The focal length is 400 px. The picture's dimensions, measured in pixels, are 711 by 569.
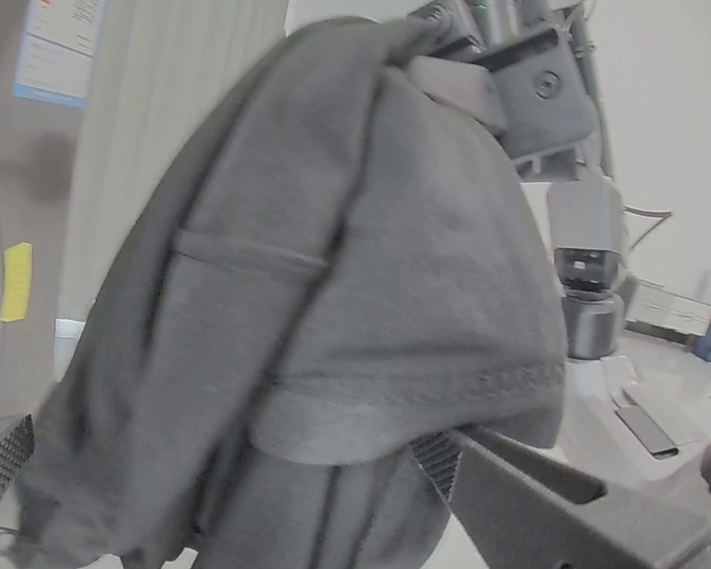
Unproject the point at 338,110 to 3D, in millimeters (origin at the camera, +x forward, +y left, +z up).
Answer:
(85, 2, 38)

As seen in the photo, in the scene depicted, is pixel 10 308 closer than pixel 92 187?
Yes

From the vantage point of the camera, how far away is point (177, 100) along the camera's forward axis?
3.687 feet

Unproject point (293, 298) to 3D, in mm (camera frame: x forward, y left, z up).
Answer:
(88, 13, -3)

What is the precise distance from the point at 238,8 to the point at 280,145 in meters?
1.741

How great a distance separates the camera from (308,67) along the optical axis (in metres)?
0.086

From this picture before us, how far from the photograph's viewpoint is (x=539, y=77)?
0.505 ft

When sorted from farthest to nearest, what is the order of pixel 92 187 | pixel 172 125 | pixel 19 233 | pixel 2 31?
pixel 172 125 > pixel 92 187 > pixel 19 233 > pixel 2 31

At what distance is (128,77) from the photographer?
0.788 metres

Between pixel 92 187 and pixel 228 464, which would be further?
pixel 92 187

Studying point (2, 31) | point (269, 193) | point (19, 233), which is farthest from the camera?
point (19, 233)

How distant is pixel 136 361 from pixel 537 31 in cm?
19.1

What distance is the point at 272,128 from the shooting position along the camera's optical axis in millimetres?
84

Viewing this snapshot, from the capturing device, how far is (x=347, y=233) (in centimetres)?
8.8

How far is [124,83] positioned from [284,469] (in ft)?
3.345

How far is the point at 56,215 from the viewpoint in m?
0.211

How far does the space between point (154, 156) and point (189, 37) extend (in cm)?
42.2

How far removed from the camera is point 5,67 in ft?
0.424

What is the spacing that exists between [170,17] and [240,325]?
121.8 cm

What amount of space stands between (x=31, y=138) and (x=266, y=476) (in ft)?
0.725

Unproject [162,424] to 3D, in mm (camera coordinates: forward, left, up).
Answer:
(86, 44, -35)

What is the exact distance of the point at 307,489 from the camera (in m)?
0.098
